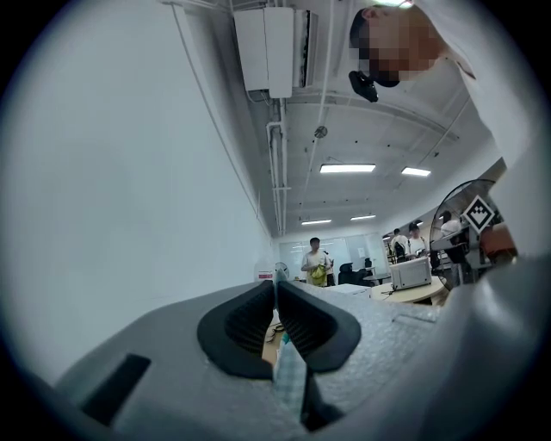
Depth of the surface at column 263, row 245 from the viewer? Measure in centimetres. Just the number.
299.3
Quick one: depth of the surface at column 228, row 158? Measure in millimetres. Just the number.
1117
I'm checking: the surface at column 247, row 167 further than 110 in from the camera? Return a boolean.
False
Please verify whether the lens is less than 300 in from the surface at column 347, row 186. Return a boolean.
True
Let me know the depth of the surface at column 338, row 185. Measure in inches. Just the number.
166.8
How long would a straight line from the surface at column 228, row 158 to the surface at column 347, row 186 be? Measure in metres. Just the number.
4.400
